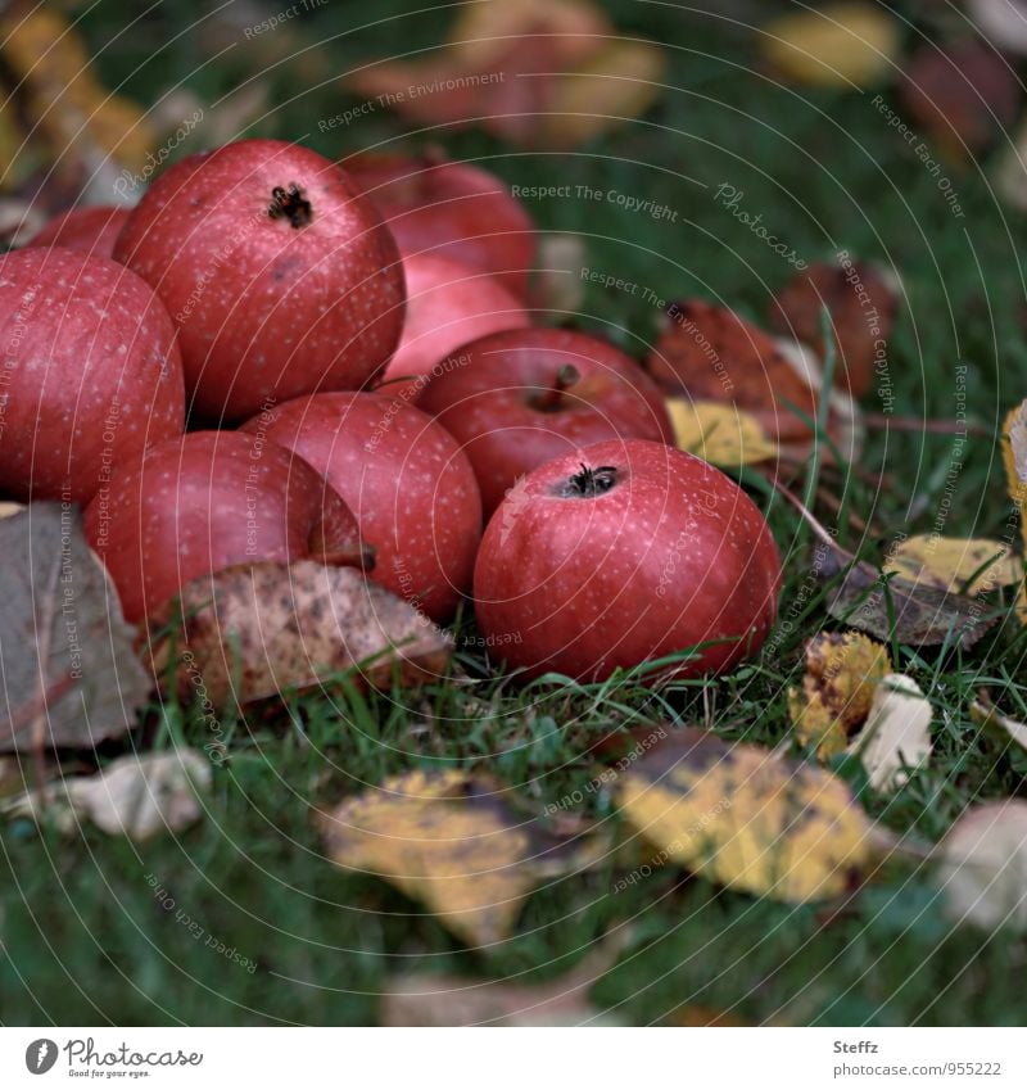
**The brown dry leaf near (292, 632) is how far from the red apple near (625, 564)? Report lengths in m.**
Around 0.07 meters, point to point.

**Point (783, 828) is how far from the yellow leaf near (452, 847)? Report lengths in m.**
Around 0.07 meters, point to point.

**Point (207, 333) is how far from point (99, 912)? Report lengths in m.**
Around 0.15 meters, point to point.

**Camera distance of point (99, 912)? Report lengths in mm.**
439 millimeters from the camera.

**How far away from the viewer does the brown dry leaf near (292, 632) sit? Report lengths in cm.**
It's about 48 centimeters away.

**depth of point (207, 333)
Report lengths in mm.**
Point (207, 333) sits about 531 millimeters away.

